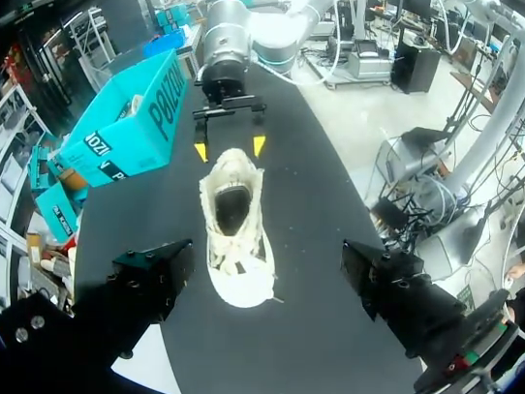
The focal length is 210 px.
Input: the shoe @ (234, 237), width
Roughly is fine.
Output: 7 cm
